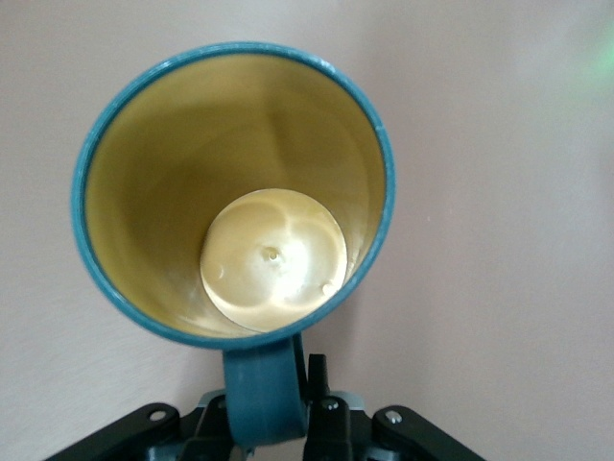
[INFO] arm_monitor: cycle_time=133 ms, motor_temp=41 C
Guess how far the cup at (235, 192) is from the lens. -> About 6.5 inches
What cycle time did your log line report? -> 133 ms
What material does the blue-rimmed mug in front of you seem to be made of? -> Plastic
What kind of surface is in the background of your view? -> A plain, pale pinkish-grey surface
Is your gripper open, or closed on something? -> Closed on the mug's handle
